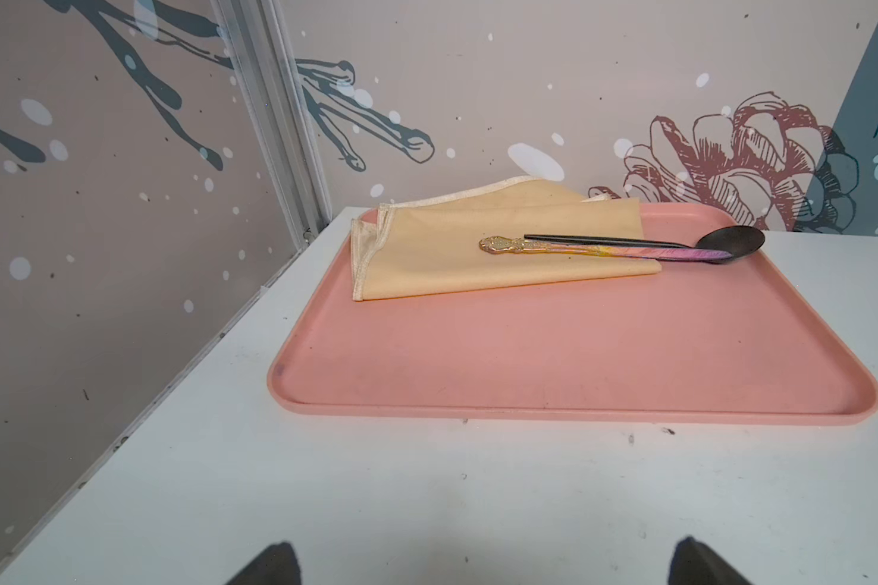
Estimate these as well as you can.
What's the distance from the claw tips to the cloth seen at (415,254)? 29.9 centimeters
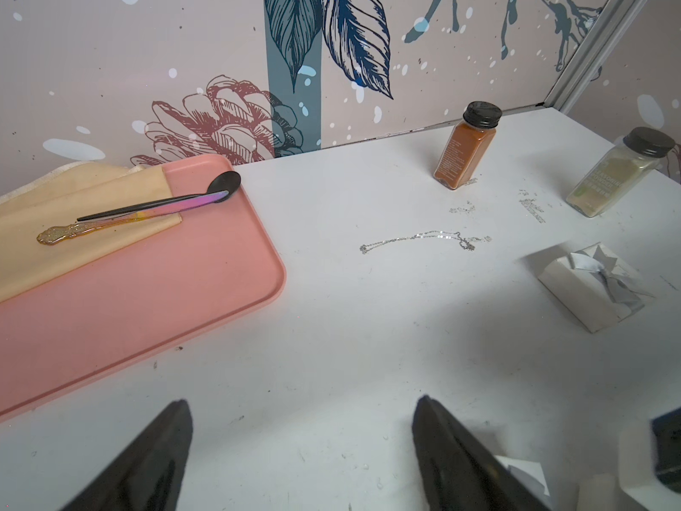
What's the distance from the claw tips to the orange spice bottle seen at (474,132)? 40.7 centimeters
